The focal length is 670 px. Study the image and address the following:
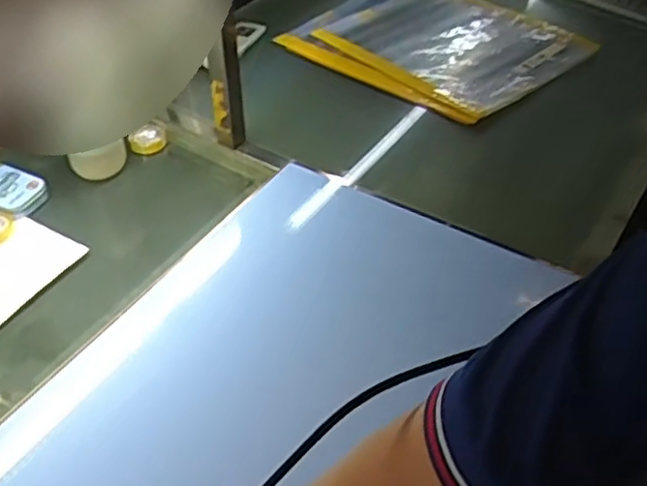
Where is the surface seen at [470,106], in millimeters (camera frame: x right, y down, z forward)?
(228, -213, 1054)

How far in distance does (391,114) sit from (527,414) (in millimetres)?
959

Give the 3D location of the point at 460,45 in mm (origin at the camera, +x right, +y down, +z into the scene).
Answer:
(253, -366, 1250)

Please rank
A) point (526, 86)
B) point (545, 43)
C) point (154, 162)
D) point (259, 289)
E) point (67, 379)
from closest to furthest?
point (67, 379), point (259, 289), point (154, 162), point (526, 86), point (545, 43)

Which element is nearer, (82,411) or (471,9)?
(82,411)

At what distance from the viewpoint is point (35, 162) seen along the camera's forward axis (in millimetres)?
897

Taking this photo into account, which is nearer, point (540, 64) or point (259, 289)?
point (259, 289)

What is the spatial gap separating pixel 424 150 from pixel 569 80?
0.26 meters

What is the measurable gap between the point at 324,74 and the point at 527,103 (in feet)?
1.15

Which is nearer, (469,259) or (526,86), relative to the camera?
(469,259)

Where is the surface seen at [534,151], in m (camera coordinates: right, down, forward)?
(0.375, -0.163, 1.212)

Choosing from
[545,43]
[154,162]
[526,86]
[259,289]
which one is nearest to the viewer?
[259,289]

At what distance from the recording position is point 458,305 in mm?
870

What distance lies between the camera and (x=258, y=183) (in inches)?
37.24

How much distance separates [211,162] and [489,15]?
2.288 ft

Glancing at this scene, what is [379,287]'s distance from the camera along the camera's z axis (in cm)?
87.3

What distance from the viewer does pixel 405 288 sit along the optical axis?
2.843 feet

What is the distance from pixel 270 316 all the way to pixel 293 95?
53.5cm

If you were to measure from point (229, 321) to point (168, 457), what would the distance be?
18.3 centimetres

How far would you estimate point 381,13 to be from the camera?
52.10 inches

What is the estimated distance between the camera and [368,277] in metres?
0.87

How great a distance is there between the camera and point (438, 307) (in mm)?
873

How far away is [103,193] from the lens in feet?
3.09
